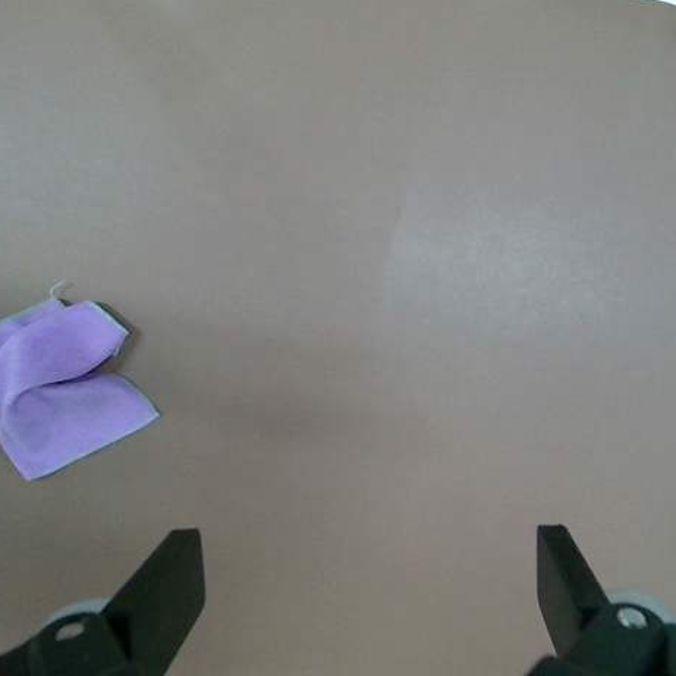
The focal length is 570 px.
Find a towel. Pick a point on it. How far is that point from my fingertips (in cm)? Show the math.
Where the fingertips would meet: at (372, 533), depth ≈ 16.4 cm
Towel: at (59, 411), depth ≈ 59.6 cm
Forward = object depth − fingertip depth = 59.6 − 16.4 = 43.2 cm
Right of the fingertips ≈ -36.0 cm
Down from the fingertips ≈ 3.0 cm
Straight-line distance = √(forward² + right² + down²) = √(43.2² + (-36.0)² + 3.0²) = 56.3 cm
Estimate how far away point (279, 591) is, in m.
0.628
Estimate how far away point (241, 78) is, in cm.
59.6
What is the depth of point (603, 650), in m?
0.095
